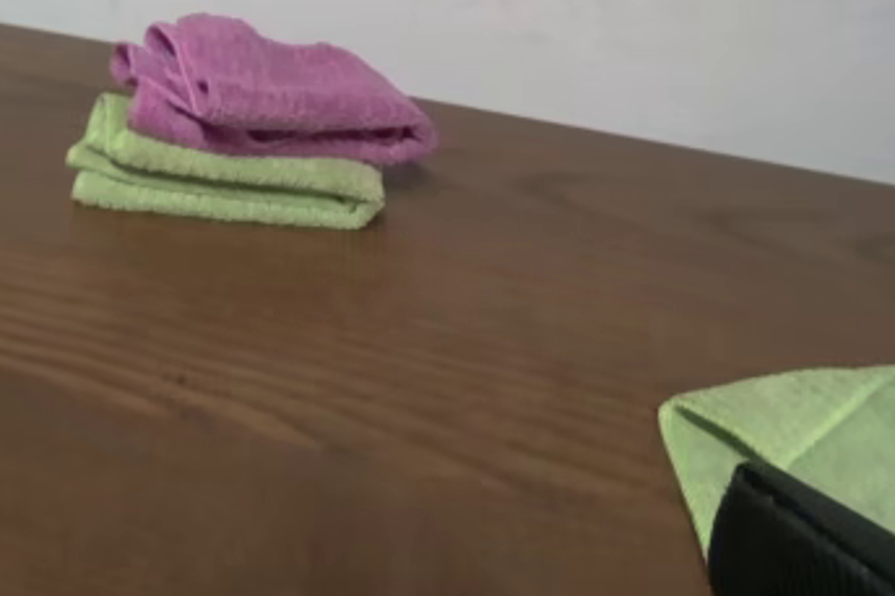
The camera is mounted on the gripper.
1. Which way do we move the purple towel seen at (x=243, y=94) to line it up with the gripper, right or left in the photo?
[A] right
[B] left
[A] right
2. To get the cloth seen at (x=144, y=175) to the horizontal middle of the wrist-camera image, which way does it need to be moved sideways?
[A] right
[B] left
[A] right
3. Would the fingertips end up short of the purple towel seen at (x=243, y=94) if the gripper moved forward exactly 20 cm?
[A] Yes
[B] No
[A] Yes
